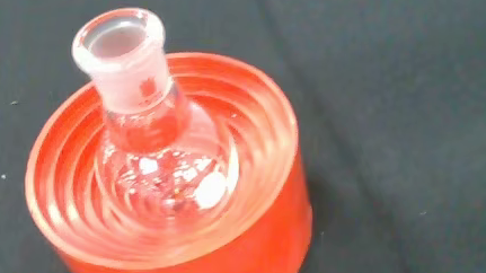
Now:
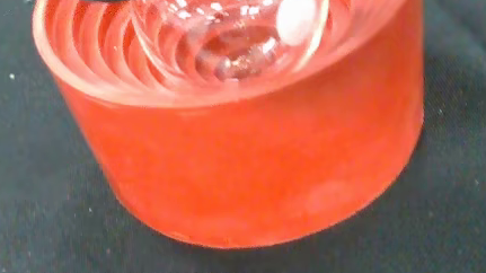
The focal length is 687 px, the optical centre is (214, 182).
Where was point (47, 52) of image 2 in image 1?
[35, 209]
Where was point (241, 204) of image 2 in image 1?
out of view
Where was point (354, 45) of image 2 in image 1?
[245, 227]
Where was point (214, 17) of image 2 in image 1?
[155, 186]
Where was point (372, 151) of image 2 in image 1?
out of view
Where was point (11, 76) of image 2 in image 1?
[3, 176]
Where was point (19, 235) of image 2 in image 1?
out of view
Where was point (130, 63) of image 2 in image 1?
[96, 208]
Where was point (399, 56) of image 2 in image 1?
[281, 221]
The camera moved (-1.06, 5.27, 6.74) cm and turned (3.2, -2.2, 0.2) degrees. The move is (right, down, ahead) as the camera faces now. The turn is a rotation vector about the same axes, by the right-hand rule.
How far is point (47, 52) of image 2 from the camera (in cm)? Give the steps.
Match in image 1: (35, 209)
Lens distortion: small
Corrected for the turn = (35, 209) rotated by (-3.2, 2.2, -0.2) degrees = (62, 248)
Shift in y = 248 − 52 = 196 px
Pixels from centre = 248 − 182 = 66 px
Depth = (focal length × move down − pixels from centre × move ahead) ÷ shift = (687 × 5.27 − 66 × 6.74) ÷ 196 = (3620.49 − 444.84) ÷ 196 = 3175.65 ÷ 196 = 16.2 cm
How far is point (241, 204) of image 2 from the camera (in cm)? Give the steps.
Match in image 1: out of view, so can't triangulate
Estimated depth ≈ 16.0 cm
